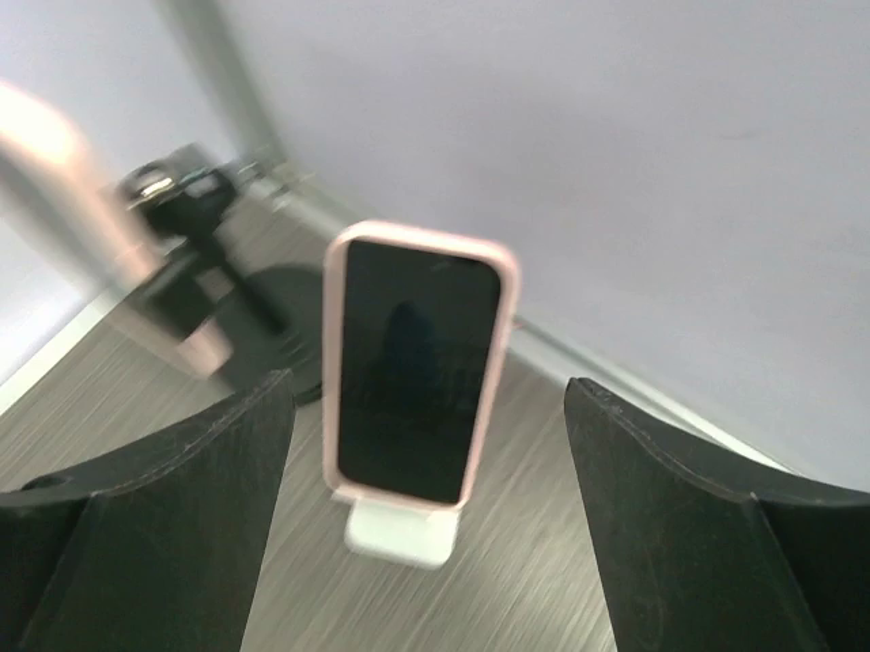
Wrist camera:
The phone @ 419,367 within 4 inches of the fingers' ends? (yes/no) Yes.
